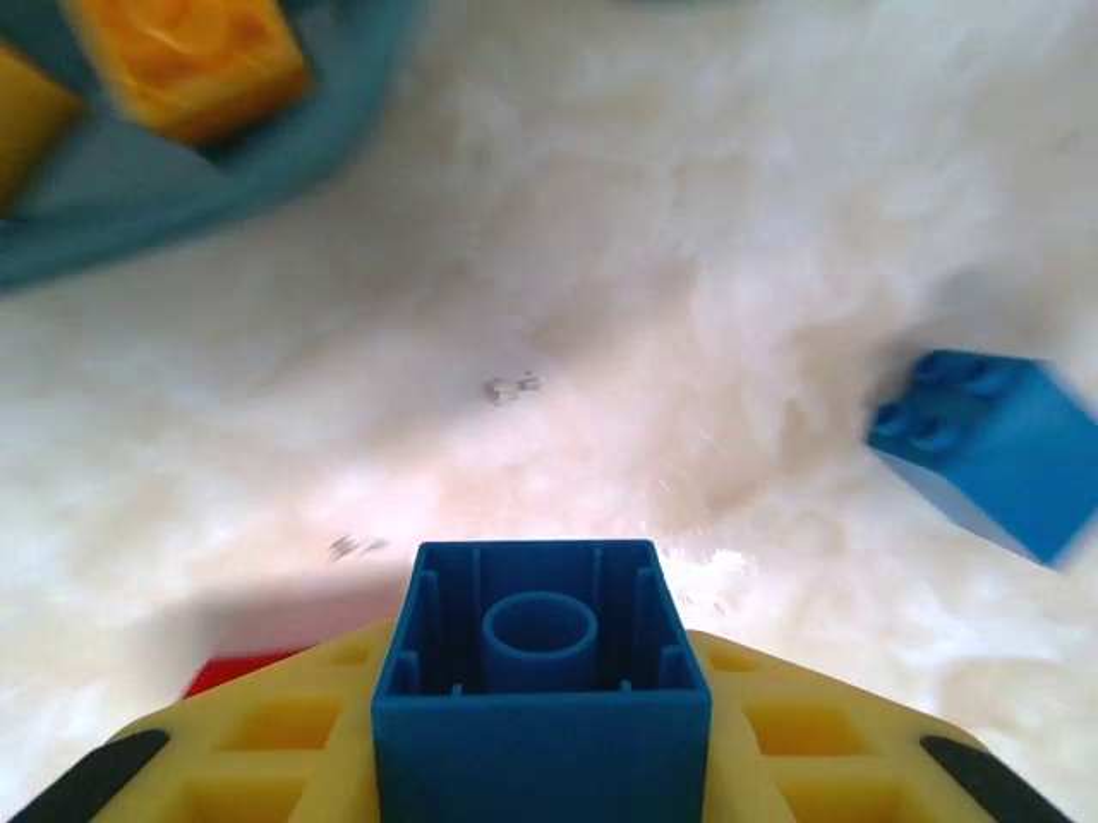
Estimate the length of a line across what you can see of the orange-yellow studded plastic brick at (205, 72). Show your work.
Actual size ≈ 3.6 cm
Opposite edges: (100, 72), (309, 72)
Apparent size = 309 − 100 = 209 px
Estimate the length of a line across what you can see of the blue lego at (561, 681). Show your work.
Actual size ≈ 3.2 cm
Opposite edges: (380, 681), (704, 681)
Apparent size = 704 − 380 = 324 px
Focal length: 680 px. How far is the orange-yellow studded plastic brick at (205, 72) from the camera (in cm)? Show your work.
Distance from the camera = focal length × actual size ÷ apparent size = 680 × 3.6 ÷ 209 = 11.7 cm
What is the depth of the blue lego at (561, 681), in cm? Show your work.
Distance from the camera = focal length × actual size ÷ apparent size = 680 × 3.2 ÷ 324 = 6.7 cm
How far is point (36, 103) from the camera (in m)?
0.13
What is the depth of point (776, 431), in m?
0.17
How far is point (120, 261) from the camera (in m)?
0.15
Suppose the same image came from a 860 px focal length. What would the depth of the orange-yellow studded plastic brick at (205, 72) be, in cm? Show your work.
Distance from the camera = focal length × actual size ÷ apparent size = 860 × 3.6 ÷ 209 = 14.8 cm
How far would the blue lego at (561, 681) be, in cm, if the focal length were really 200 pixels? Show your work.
Distance from the camera = focal length × actual size ÷ apparent size = 200 × 3.2 ÷ 324 = 2.0 cm
